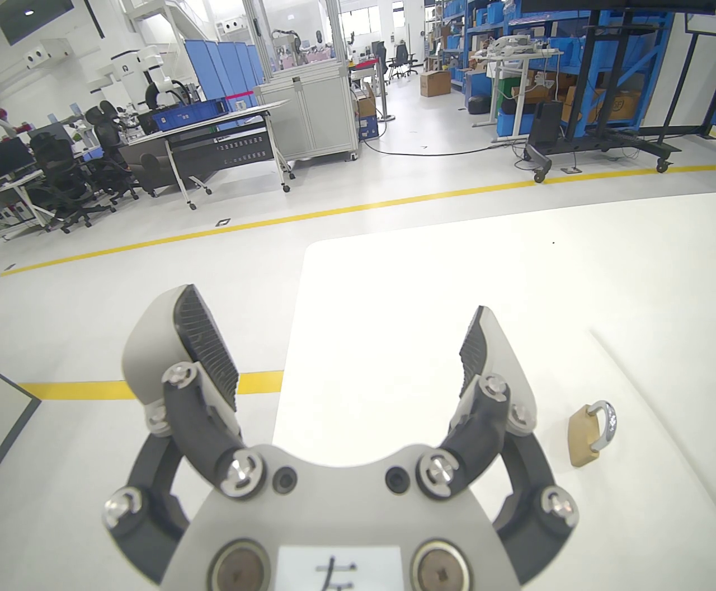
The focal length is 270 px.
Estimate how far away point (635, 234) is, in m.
0.393
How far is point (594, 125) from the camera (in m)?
2.099
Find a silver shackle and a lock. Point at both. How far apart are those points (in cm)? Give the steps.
Silver shackle: pixel (609, 419), depth ≈ 18.8 cm
Lock: pixel (585, 443), depth ≈ 20.6 cm
Difference across the image ≈ 2.8 cm
Depth difference = 20.6 - 18.8 = 1.8 cm
Straight-line distance = √(difference across the image² + depth difference²) = √(2.8² + 1.8²) = 3.3 cm
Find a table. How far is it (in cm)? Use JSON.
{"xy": [391, 292], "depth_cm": 39.3}
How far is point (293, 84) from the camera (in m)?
2.274
